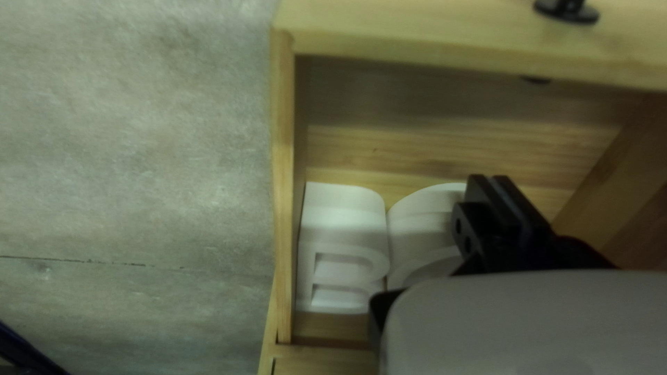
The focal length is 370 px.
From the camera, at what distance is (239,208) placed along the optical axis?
0.23m

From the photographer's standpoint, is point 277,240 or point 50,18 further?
point 50,18

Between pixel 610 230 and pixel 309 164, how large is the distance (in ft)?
0.47

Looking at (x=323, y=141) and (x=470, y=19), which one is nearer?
(x=470, y=19)

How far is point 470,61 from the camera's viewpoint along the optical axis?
8.3cm

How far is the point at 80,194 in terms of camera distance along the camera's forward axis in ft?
0.75

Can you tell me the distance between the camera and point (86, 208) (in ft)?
0.79

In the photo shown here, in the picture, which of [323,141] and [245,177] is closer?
[323,141]

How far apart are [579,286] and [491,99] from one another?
0.10 meters

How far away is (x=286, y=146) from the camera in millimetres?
101

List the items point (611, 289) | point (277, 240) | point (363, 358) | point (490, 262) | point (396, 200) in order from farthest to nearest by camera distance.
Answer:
point (396, 200), point (363, 358), point (277, 240), point (490, 262), point (611, 289)

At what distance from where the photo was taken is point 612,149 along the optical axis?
0.564ft

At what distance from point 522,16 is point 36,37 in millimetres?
186

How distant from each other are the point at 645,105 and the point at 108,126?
0.25m

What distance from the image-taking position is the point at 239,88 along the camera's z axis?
6.71 inches

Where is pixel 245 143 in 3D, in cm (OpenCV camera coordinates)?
(-4.6, -2.4, 19.5)

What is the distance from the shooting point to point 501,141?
0.573 feet

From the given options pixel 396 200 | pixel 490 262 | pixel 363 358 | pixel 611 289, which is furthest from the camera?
pixel 396 200

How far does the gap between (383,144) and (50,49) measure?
15.2cm

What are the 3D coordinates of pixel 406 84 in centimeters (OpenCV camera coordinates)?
(3.1, -4.4, 15.6)

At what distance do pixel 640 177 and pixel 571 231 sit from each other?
48 mm

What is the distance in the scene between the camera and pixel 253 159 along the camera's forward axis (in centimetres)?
20.3

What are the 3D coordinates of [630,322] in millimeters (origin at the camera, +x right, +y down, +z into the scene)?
(55, 25, 69)
